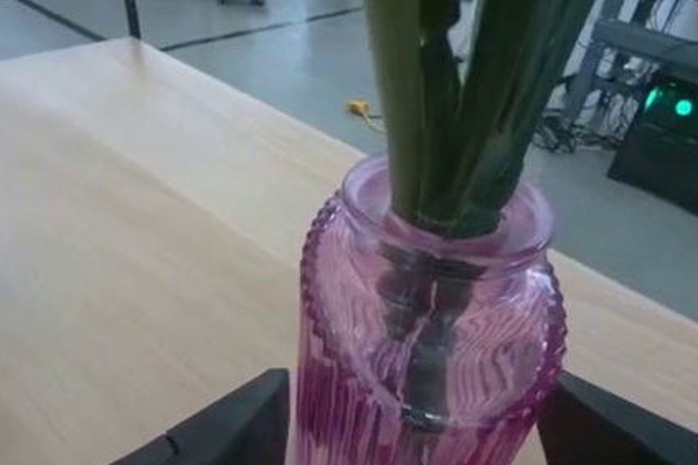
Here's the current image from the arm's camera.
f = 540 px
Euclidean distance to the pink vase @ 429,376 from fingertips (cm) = 3.1
